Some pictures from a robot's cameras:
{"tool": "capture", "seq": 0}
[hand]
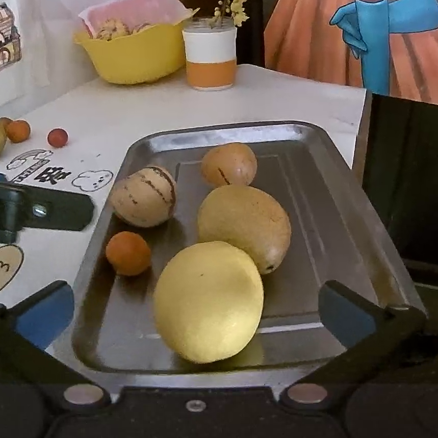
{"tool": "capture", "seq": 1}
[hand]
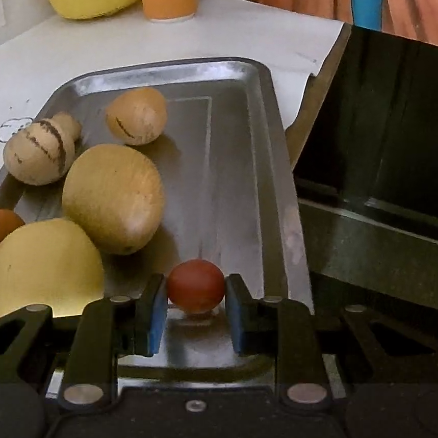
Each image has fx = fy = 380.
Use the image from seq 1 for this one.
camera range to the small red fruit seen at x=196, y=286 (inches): 5
